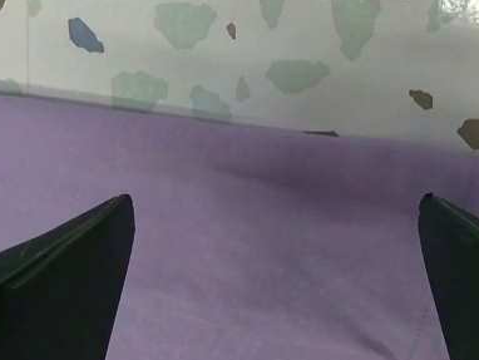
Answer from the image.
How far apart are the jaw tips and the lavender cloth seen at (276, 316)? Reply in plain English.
Distance from the claw tips to the lavender cloth is estimated at 69 millimetres.

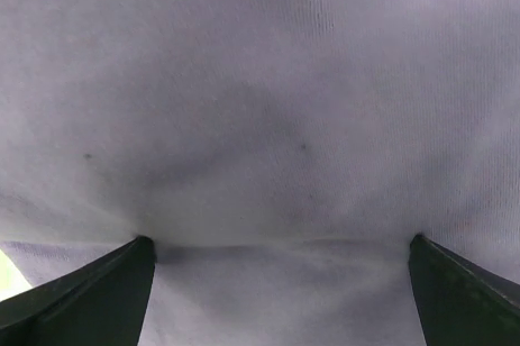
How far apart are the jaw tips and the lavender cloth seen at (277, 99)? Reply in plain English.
Distance from the claw tips to the lavender cloth is estimated at 51 millimetres.

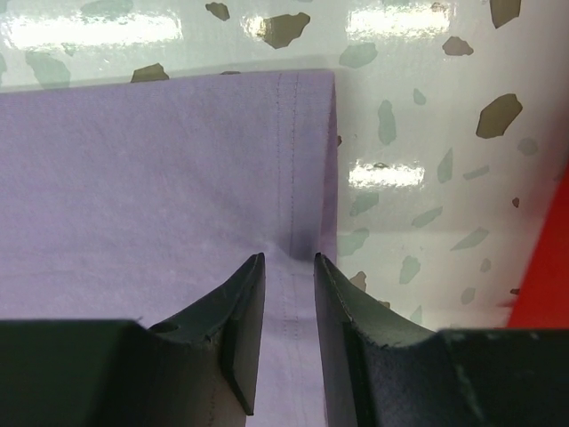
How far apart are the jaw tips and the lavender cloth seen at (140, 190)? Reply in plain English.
Distance from the claw tips to the lavender cloth is estimated at 76 millimetres.

